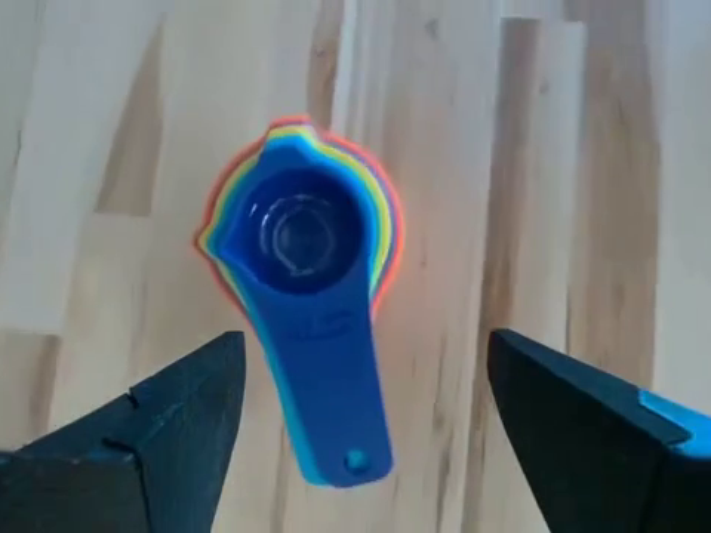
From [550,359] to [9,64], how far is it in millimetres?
327

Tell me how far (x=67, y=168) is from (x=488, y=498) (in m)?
0.286

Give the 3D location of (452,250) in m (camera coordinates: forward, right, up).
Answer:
(0.256, 0.050, 0.008)

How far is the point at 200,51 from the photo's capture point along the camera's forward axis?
0.269 meters

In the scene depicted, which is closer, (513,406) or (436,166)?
(513,406)

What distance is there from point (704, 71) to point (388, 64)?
168 mm

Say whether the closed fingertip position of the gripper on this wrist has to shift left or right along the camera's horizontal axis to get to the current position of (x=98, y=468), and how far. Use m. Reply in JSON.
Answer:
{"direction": "left", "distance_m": 0.030}

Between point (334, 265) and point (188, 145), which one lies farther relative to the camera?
point (188, 145)

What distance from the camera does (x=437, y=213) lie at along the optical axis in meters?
0.258

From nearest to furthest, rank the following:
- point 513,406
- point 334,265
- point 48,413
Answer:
point 513,406 < point 334,265 < point 48,413

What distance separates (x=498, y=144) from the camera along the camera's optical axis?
0.263 meters

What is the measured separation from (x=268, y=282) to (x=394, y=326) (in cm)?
8.9

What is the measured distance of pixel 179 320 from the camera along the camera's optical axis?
0.251 m

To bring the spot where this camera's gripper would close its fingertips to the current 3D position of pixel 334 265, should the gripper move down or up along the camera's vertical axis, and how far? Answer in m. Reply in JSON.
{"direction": "up", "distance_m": 0.019}

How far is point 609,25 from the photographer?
27.0cm

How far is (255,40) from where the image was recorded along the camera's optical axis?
0.884 feet

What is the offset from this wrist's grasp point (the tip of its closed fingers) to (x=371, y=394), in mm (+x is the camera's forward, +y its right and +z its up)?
(73, 2, -30)

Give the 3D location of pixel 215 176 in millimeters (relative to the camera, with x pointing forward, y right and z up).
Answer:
(260, -77, 49)

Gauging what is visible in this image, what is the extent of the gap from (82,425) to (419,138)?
23.2 cm

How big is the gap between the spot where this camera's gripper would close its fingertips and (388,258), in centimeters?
8.9

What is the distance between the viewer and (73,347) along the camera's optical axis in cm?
24.9

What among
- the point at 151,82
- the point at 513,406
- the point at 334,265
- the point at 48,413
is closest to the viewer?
the point at 513,406

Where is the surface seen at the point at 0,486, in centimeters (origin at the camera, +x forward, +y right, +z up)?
(3.5, -2.7, -1.7)

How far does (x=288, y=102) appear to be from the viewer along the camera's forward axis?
0.265 meters

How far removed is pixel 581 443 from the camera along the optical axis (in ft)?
0.250

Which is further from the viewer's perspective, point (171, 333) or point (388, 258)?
point (171, 333)

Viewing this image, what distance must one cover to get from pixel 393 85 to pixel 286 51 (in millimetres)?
63
